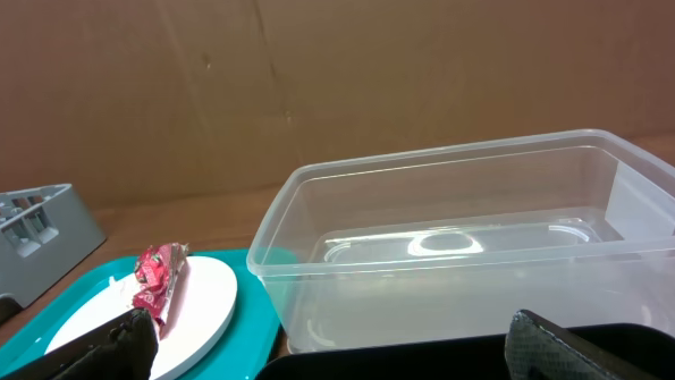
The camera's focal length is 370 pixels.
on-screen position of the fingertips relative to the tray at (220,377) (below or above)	above
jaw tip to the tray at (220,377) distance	10.4 inches
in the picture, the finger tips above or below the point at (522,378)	above
